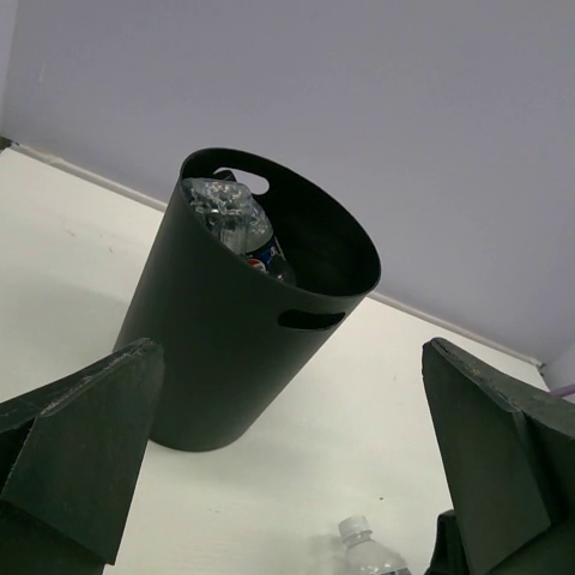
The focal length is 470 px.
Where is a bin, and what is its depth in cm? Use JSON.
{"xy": [237, 330], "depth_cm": 35.8}
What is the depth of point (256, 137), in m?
0.717
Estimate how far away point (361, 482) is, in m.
0.565
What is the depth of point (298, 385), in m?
0.630
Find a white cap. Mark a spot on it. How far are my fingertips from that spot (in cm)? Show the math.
Where the fingertips would meet: at (292, 345), depth ≈ 14.9 cm
White cap: at (353, 526), depth ≈ 50.6 cm
Forward = object depth - fingertip depth = 50.6 - 14.9 = 35.7 cm
Right of the fingertips ≈ 5.2 cm
Down from the fingertips ≈ 23.6 cm
Distance = √(forward² + right² + down²) = √(35.7² + 5.2² + 23.6²) = 43.1 cm
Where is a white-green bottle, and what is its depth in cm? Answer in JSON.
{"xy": [368, 557], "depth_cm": 49.7}
